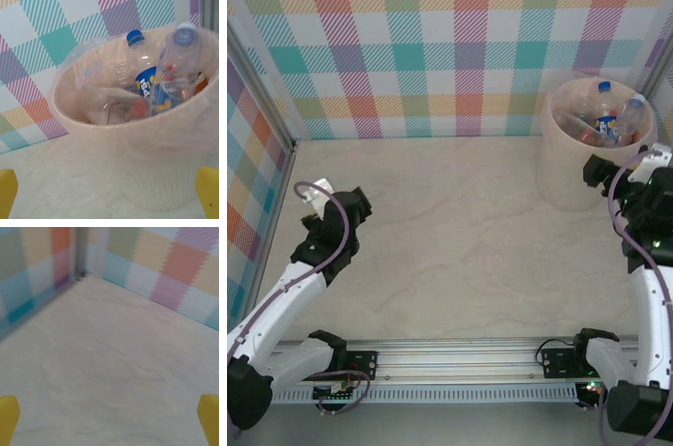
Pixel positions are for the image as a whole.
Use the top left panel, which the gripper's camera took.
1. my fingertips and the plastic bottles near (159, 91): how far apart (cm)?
around 21.0 centimeters
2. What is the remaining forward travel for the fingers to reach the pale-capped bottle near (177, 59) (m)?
around 0.227 meters
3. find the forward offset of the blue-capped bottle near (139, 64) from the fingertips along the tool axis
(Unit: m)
around 0.304 meters
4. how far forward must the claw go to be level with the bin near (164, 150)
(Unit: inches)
around 3.5 inches
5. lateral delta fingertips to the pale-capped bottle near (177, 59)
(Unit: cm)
right: 11.7 centimeters
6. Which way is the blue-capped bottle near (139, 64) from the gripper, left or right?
right
